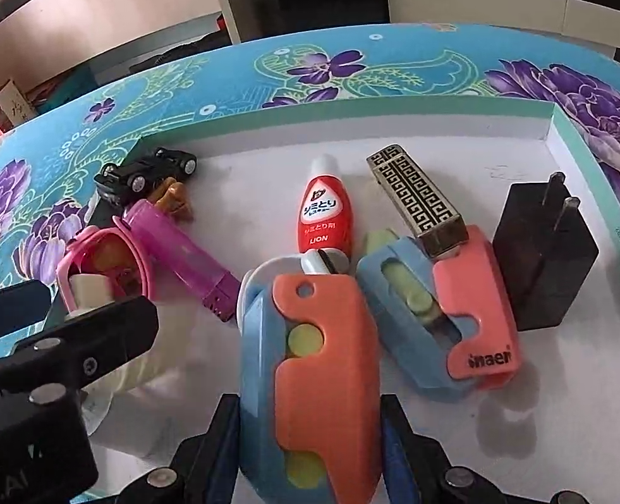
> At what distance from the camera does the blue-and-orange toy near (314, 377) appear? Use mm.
103 mm
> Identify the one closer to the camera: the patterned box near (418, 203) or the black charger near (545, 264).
the black charger
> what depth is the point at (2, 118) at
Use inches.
43 in
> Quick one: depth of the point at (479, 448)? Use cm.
13 cm
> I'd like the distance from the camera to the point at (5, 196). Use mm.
336 mm
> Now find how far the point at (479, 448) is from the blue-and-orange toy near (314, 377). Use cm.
8 cm
